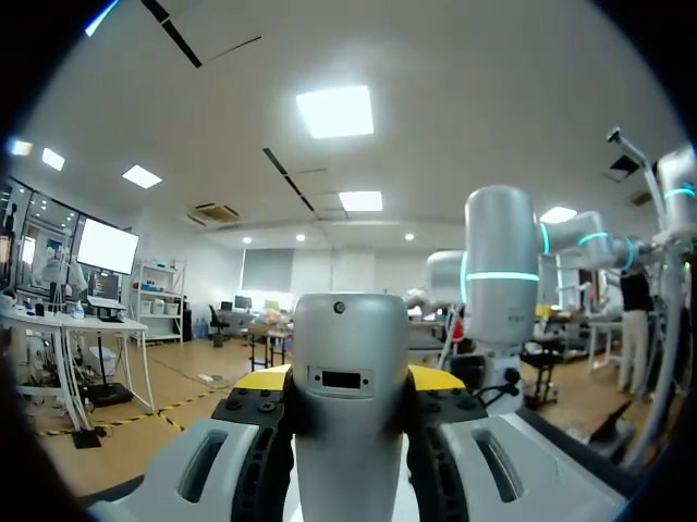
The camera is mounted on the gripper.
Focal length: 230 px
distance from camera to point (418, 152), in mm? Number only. 2235
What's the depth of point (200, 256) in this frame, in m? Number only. 4.576
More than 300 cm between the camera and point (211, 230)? yes
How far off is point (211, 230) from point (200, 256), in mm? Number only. 717
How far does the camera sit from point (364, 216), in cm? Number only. 403.3
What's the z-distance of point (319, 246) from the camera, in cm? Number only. 539.7
